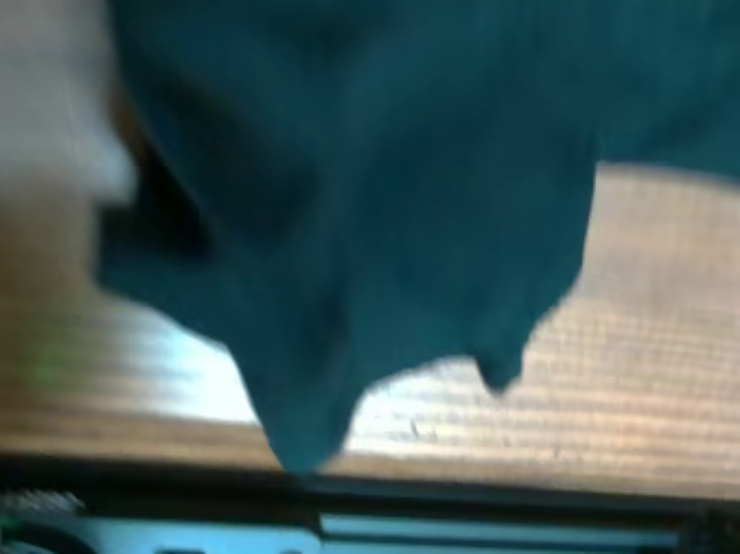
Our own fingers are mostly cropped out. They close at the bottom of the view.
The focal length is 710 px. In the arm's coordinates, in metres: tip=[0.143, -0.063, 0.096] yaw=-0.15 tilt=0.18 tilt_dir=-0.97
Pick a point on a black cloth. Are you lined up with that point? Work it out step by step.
Black cloth: pixel (406, 47)
Spot straight below the gripper: (289, 186)
Error right in the image ≈ 0.028 m
Error up in the image ≈ 0.034 m
Image right, in the arm's axes = (cos(yaw), sin(yaw)) = (cos(-0.15), sin(-0.15)) = (0.989, -0.149)
Image up, in the arm's axes = (-sin(yaw), cos(yaw)) = (0.149, 0.989)
Move = error right * image right + error up * image up = 0.028 * (0.989, -0.149) + 0.034 * (0.149, 0.989) = (0.033, 0.029) m
Target = tip + move = (0.143, -0.063) + (0.033, 0.029) = (0.176, -0.034) m
Length of the move = sqrt(0.033^2 + 0.029^2) = 0.044 m
Lined up (within 0.02 m)? 0.044 >= 0.02, so no
